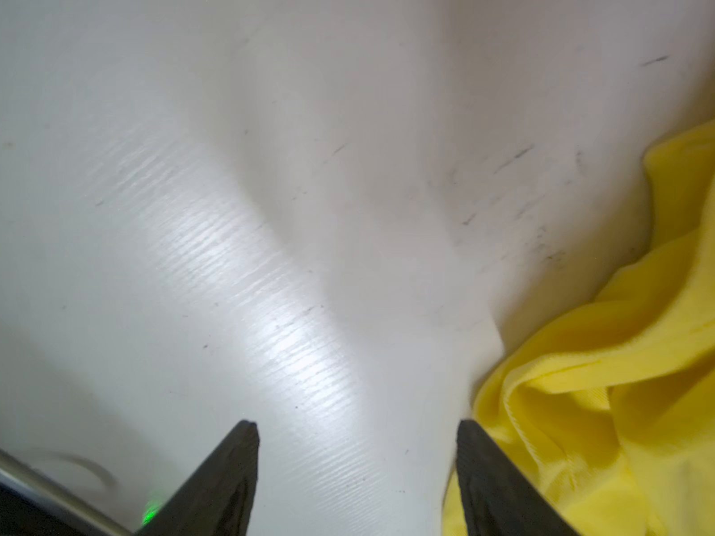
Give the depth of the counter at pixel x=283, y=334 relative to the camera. 151 mm.
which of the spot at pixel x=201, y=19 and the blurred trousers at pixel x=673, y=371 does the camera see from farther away The blurred trousers at pixel x=673, y=371.
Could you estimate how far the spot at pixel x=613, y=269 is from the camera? 160 mm.
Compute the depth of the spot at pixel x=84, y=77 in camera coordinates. 105 mm.
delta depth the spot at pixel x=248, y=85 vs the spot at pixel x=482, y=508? 33 mm.
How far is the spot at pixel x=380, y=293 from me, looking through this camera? 149 mm.
